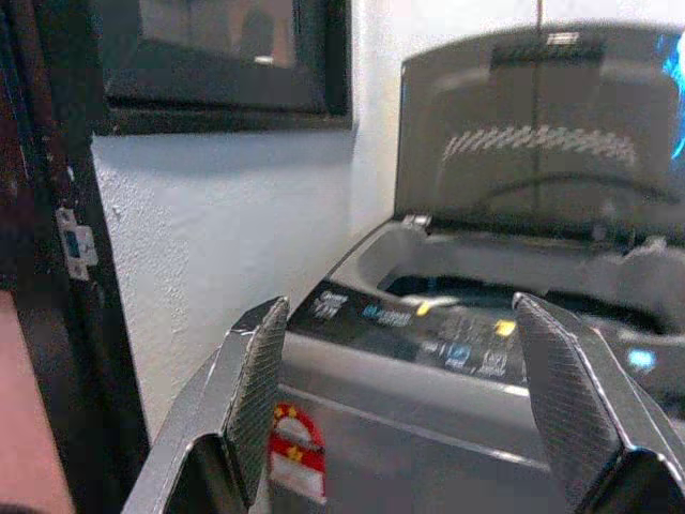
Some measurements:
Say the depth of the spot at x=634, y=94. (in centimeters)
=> approximately 62.3 cm
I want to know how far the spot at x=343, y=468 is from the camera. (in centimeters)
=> approximately 48.0 cm
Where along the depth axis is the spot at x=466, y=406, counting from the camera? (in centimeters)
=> approximately 38.3 cm
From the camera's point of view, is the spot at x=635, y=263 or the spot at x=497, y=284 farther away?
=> the spot at x=497, y=284
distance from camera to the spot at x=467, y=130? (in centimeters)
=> approximately 72.8 cm
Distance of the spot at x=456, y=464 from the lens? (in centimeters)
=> approximately 40.7 cm
